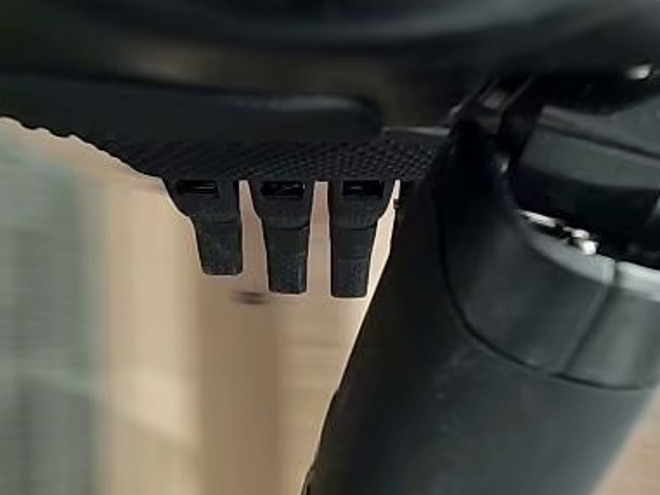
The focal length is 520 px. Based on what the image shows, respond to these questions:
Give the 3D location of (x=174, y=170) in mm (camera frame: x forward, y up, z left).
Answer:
(96, 14, 28)

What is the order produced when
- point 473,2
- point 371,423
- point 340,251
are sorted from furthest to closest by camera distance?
point 340,251 > point 371,423 > point 473,2

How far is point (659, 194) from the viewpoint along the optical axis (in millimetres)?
60

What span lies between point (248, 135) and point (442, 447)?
4.5 centimetres

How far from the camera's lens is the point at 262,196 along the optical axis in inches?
4.94

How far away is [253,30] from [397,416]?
47 mm

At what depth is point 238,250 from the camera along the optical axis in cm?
17.3

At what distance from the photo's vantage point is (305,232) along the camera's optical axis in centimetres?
16.4

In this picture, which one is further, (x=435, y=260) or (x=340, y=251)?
(x=340, y=251)

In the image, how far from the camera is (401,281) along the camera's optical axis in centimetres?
6.5

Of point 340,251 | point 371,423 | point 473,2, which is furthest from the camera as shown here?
point 340,251

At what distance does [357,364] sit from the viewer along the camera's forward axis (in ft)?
0.238

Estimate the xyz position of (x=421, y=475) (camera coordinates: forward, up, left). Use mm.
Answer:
(67, -29, -12)

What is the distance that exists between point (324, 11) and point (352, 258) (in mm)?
125

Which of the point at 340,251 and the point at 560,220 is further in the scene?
the point at 340,251

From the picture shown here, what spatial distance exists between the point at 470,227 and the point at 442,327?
0.47 inches

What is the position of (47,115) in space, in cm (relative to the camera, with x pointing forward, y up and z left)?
(6.3, 1.5, 3.3)

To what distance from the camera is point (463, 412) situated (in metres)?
0.062

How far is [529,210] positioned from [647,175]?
1.3 cm

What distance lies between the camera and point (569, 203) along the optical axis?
6.1 centimetres

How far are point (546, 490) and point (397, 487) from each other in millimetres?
19

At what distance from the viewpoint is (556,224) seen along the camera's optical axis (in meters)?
0.062
